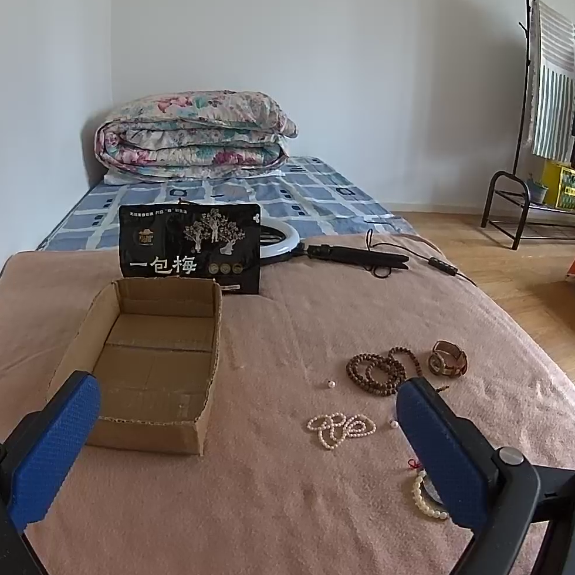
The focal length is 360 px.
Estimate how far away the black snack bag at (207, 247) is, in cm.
60.4
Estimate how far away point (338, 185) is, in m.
1.334
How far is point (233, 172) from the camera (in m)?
1.334
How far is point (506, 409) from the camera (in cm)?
36.5
